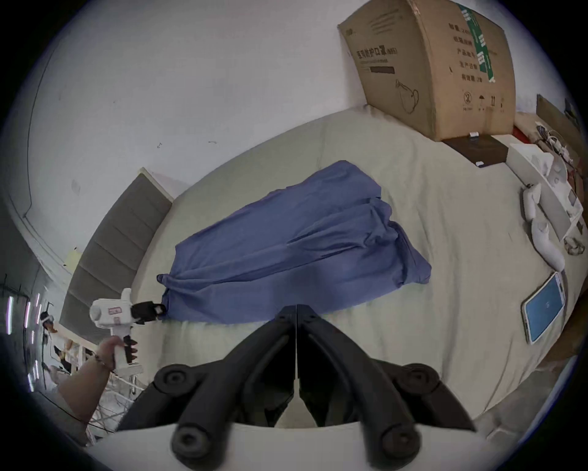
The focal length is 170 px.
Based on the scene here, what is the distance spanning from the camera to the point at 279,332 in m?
0.079

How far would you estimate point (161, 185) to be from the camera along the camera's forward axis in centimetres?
106.2

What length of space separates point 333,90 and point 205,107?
71.3 centimetres

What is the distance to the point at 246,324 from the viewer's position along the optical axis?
276 millimetres

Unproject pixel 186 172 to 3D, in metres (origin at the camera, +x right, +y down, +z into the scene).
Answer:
(-0.752, -0.442, 1.017)

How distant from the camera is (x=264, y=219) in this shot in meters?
0.427

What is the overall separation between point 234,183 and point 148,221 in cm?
76.0

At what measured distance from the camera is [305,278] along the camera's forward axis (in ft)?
0.921

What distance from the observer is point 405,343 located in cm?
16.5

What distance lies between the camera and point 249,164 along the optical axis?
0.749m

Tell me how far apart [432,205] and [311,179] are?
29.9cm

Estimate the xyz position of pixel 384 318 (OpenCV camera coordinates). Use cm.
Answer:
(12.3, 11.1, 19.7)

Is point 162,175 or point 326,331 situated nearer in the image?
point 326,331

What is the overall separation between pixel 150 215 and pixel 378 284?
131.3 centimetres

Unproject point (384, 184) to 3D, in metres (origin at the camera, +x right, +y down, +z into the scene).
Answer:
(0.198, -0.111, 0.335)

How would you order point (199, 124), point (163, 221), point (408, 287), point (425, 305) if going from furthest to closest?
1. point (163, 221)
2. point (199, 124)
3. point (408, 287)
4. point (425, 305)

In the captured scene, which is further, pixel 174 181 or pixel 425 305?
pixel 174 181

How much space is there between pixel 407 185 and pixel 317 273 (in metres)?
0.263

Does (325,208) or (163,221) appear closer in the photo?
(325,208)

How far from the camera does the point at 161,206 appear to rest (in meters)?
1.025

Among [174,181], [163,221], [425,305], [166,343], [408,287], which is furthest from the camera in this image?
[174,181]

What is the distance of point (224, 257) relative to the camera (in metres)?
0.406

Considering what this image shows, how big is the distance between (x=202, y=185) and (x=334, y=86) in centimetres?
93.7
